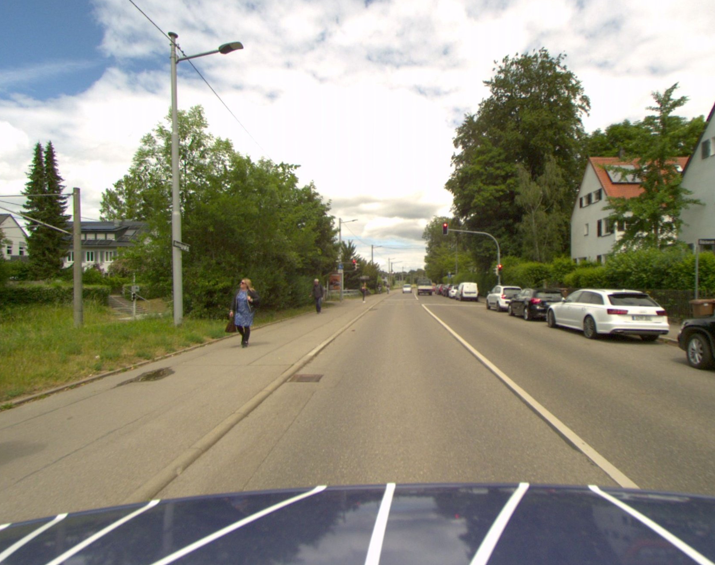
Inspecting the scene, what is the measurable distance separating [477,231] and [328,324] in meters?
27.6

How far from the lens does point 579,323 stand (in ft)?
37.8

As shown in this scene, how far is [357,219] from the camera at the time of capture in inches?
1790

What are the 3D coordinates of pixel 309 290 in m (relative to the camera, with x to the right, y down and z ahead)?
(-2.81, 0.52, 24.40)

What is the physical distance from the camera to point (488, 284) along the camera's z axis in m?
40.7

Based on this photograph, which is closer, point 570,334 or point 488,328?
point 570,334

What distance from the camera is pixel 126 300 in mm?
40616

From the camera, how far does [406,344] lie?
35.2ft

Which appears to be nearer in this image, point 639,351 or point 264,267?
point 639,351

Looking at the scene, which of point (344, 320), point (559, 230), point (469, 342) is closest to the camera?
point (469, 342)

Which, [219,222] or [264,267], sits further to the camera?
[264,267]

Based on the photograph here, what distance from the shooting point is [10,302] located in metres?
30.3

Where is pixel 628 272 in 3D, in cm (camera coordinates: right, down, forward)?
(1150, -42, 1567)

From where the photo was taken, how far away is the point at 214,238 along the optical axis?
15.4 metres

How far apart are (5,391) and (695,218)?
90.9ft

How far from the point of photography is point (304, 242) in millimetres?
20671

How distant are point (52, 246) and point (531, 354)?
1940 inches

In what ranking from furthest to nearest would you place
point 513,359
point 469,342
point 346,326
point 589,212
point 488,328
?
point 589,212 > point 346,326 > point 488,328 > point 469,342 > point 513,359

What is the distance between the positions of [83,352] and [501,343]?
31.8ft

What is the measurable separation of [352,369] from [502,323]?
33.3 ft

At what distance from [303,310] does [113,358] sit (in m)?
14.8

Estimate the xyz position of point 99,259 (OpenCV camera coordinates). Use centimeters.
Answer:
(-3589, -315, 5903)

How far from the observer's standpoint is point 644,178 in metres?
20.4
